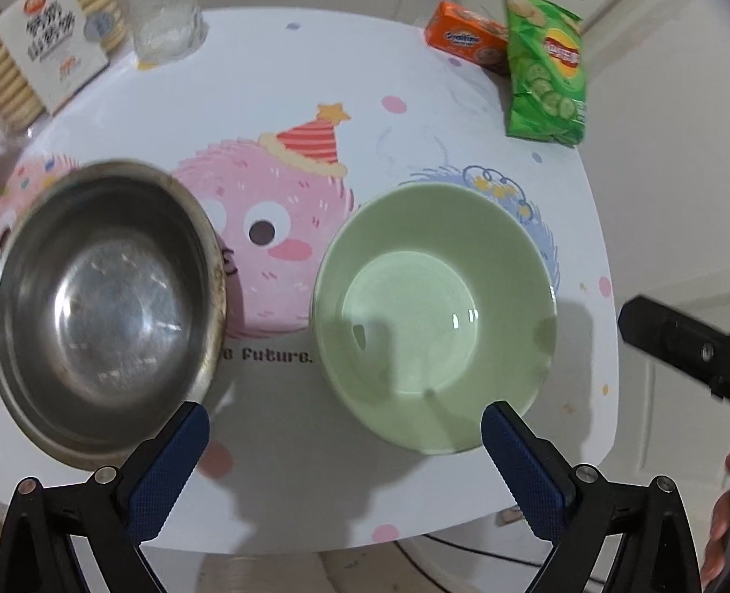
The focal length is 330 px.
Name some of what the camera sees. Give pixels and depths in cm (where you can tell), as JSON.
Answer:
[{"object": "round cartoon-print table", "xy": [344, 94], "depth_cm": 25.8}, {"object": "green crisp bag", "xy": [548, 67], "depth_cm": 24.1}, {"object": "orange box", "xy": [468, 38], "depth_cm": 28.2}, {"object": "steel bowl", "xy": [103, 309], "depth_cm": 17.5}, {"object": "glass", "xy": [165, 19]}, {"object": "biscuit box", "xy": [44, 57]}]

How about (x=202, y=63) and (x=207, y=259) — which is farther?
(x=202, y=63)

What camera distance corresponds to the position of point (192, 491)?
17.3cm

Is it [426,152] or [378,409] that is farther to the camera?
[426,152]

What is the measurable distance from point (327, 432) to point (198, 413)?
0.131 meters

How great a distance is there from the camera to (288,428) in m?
0.199

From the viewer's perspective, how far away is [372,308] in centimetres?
17.2

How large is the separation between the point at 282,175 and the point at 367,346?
14.5 centimetres

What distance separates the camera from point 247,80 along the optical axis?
23.7 centimetres

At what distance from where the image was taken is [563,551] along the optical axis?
0.134 ft

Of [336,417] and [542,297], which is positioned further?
[336,417]

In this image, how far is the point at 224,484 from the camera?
0.180 metres

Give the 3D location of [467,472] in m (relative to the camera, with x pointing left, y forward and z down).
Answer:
(-0.083, 0.226, 0.138)

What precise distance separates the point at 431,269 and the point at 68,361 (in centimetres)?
25.2

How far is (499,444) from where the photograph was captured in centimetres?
9.0

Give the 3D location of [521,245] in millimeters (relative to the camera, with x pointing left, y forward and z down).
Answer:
(-77, 148, -25)

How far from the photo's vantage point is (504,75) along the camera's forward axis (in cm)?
32.6

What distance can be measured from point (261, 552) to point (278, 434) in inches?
3.84
